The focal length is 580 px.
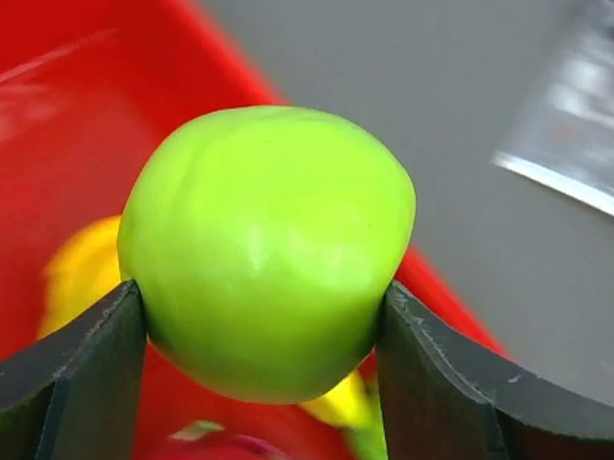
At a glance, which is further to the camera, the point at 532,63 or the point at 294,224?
the point at 532,63

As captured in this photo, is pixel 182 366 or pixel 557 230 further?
pixel 557 230

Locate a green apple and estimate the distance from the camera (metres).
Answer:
[272, 250], 0.120 metres

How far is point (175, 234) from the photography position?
4.93 inches

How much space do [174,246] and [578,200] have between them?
16.27 inches

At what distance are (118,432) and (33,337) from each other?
23.2 cm

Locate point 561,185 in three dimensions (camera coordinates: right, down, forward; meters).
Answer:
(0.194, -0.034, 0.455)

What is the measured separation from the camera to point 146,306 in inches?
5.26

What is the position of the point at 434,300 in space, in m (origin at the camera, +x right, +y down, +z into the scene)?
(0.065, 0.037, 0.306)

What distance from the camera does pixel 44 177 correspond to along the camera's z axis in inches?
13.89

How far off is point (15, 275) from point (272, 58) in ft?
0.808

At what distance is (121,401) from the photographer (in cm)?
11.5

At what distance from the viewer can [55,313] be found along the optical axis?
28.0cm

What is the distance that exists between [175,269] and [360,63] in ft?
1.227

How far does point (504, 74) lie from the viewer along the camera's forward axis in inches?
19.64

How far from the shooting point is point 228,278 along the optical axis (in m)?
0.120

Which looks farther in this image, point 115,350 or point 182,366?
point 182,366

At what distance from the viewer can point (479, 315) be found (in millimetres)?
398
